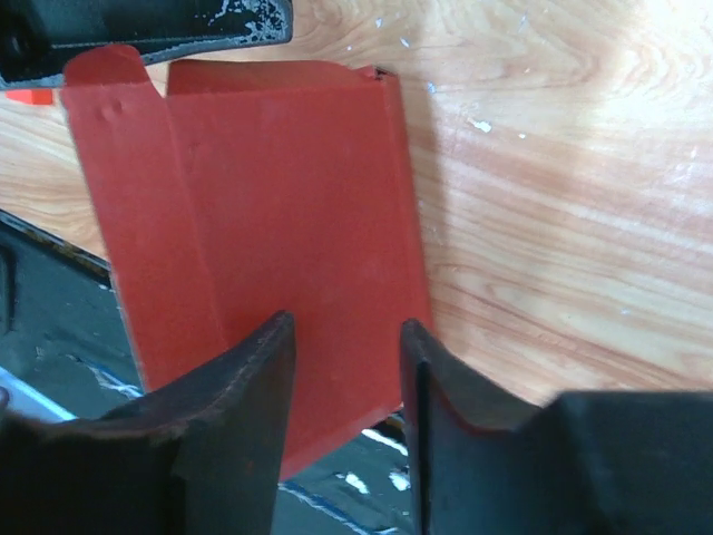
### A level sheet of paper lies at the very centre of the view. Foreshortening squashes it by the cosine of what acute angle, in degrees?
29

